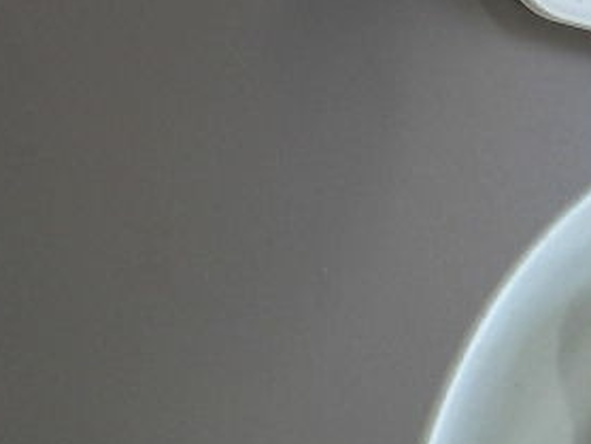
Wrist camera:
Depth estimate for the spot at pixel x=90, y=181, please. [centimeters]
34.3 cm, roughly.
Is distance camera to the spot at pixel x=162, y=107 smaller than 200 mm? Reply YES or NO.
NO
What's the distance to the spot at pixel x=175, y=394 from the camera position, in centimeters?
The camera is 35.2 cm from the spot at pixel x=175, y=394.
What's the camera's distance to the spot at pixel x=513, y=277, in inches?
The camera is 7.1 in from the spot at pixel x=513, y=277.
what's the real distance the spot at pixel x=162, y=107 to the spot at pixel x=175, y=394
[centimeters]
Approximately 10.1 cm.
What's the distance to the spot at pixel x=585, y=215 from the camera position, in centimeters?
Somewhere near 18.9 cm.
